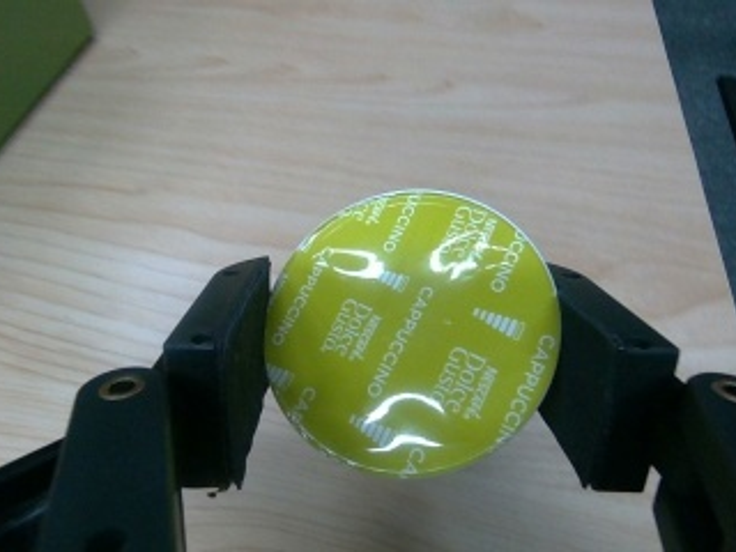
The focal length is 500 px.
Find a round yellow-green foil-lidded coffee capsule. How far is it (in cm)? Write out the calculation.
Pixel: (415, 334)
Edges: (265, 333), (560, 333)
Size in pixels = 560 - 265 = 295 px
Actual size ~ 5.1 cm
Depth = focal length * actual size / size in pixels = 500 * 5.1 / 295 = 8.6 cm
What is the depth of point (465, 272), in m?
0.086
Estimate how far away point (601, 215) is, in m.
0.197
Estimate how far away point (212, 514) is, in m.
0.140
